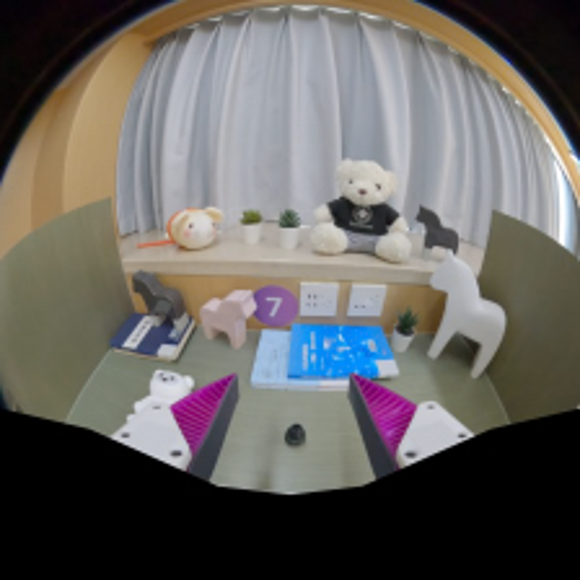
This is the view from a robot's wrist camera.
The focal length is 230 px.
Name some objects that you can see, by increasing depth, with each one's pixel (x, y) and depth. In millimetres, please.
- small black object: [296, 433], 292 mm
- white bear figurine: [167, 387], 337 mm
- white horse figurine: [467, 314], 383 mm
- light blue book: [270, 361], 477 mm
- pink animal figurine: [229, 314], 478 mm
- small black object: [159, 299], 487 mm
- blue book: [317, 350], 491 mm
- small potted plant: [402, 335], 492 mm
- dark blue notebook: [138, 335], 498 mm
- dark gray horse figurine: [436, 234], 510 mm
- white teddy bear: [361, 218], 517 mm
- white wall socket: [363, 299], 525 mm
- plush mouse toy: [187, 229], 526 mm
- white wall socket: [317, 299], 533 mm
- small potted plant: [288, 218], 550 mm
- small potted plant: [249, 218], 596 mm

